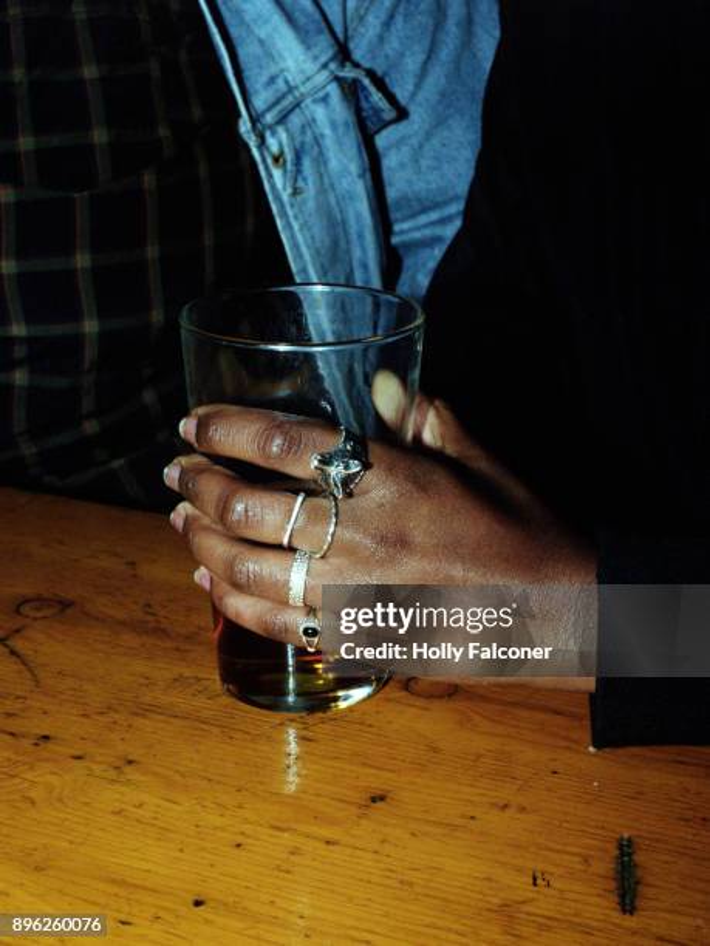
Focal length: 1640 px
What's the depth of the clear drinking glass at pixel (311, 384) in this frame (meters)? about 0.551 meters
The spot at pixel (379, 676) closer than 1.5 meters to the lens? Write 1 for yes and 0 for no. 1
